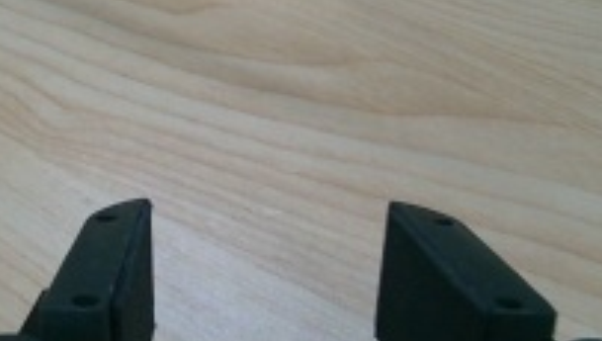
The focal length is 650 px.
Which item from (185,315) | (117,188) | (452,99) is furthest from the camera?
(452,99)

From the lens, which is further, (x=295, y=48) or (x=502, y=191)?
(x=295, y=48)

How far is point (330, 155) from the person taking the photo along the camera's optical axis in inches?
6.82

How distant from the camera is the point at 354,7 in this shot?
0.221m

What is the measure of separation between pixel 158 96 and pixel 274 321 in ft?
0.257

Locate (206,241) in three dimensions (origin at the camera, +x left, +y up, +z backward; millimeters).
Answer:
(23, -17, -150)

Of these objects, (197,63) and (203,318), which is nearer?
(203,318)

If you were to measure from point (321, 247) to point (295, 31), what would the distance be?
8.4cm

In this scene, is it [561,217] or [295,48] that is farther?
[295,48]

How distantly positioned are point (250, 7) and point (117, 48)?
0.154 feet

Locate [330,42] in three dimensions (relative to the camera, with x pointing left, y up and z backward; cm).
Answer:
(-0.8, 3.9, -20.6)

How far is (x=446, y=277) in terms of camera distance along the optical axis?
8.3 centimetres

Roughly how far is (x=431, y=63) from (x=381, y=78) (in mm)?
18

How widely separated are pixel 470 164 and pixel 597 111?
0.149ft

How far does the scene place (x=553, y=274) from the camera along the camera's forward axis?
0.154 m

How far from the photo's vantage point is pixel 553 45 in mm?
214

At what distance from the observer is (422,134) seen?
182mm

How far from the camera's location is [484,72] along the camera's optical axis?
20.2 cm

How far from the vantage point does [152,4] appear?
21.4 centimetres

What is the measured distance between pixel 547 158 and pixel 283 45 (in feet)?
0.268

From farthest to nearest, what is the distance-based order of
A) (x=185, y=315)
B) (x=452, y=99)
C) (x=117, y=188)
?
(x=452, y=99)
(x=117, y=188)
(x=185, y=315)

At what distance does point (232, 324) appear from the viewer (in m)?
0.136

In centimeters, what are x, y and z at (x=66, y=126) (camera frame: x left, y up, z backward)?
(6.4, 1.2, -17.1)
